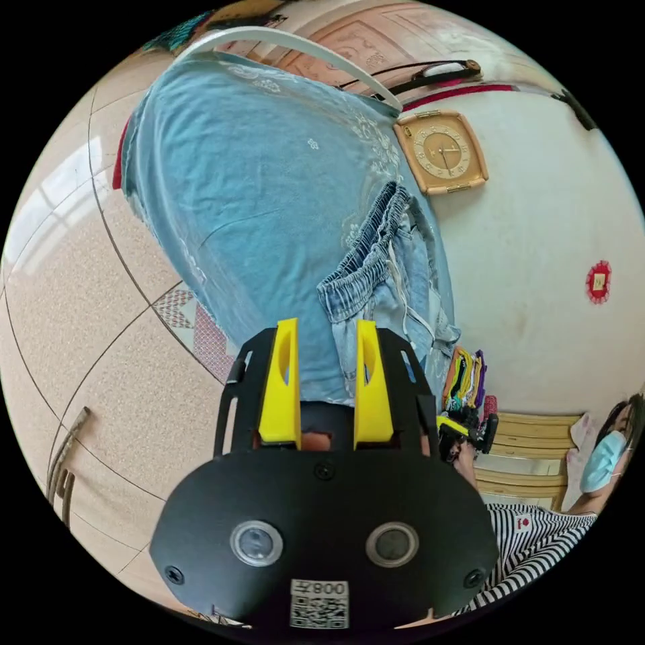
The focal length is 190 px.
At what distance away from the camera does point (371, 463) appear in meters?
0.048

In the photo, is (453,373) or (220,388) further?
(453,373)

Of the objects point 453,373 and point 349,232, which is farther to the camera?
point 453,373

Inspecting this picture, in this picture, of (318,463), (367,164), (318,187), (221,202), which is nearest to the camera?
(318,463)

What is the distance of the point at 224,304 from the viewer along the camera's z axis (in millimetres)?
278

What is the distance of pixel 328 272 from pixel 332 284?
0.068 feet

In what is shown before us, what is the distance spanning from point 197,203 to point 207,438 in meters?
0.819

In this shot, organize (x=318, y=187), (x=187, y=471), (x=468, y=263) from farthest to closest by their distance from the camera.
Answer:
(x=468, y=263) > (x=187, y=471) > (x=318, y=187)

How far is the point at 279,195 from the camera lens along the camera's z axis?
0.634 feet

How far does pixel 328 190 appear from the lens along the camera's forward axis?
0.252 meters

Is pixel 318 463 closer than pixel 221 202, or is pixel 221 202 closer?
pixel 318 463

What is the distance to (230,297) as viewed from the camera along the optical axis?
0.245 metres

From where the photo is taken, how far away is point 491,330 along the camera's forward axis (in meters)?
0.991

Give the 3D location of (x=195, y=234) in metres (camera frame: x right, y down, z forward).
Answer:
(-0.153, -0.110, 0.177)

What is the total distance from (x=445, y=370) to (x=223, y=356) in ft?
3.877

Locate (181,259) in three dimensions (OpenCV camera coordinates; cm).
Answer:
(-26.5, -12.5, 27.6)

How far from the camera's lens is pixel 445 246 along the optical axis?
2.877ft

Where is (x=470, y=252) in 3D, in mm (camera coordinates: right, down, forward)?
(802, -407, 803)

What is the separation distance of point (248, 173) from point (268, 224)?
0.222 feet

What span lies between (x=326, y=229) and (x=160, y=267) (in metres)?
0.625

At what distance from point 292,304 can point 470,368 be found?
50.27 inches

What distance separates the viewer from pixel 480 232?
2.288 feet

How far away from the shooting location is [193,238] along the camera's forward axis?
0.611 feet
